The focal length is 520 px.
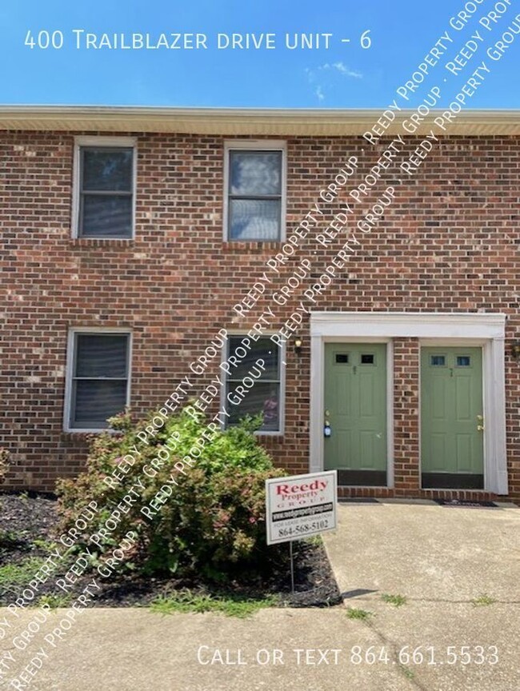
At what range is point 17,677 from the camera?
3088mm

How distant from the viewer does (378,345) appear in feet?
25.3

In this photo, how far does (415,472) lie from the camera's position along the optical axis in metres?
7.41

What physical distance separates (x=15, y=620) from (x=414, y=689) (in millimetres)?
2836

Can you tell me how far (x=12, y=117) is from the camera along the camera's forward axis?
7.53m

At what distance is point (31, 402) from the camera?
24.7ft

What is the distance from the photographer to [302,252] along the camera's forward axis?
7.68 m

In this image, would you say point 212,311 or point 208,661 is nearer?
point 208,661

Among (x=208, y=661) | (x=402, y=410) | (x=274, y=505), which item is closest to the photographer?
(x=208, y=661)

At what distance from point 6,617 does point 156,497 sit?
138cm

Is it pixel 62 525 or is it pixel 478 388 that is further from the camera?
pixel 478 388

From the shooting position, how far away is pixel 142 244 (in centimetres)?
773

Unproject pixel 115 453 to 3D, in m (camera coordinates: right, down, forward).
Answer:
(-1.41, 1.05, 5.07)

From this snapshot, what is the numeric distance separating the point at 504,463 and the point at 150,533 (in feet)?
17.1

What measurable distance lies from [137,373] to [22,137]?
3.98m

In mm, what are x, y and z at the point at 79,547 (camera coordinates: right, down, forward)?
(-1716, 1921, 4934)

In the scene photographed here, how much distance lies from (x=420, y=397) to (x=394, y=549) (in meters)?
2.91

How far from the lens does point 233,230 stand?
7879 millimetres

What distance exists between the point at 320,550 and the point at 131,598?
191 centimetres

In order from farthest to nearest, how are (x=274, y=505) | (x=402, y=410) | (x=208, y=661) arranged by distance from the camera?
(x=402, y=410) > (x=274, y=505) > (x=208, y=661)

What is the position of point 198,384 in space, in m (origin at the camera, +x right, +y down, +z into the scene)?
(-0.89, 0.57, 7.58)

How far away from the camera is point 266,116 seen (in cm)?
738
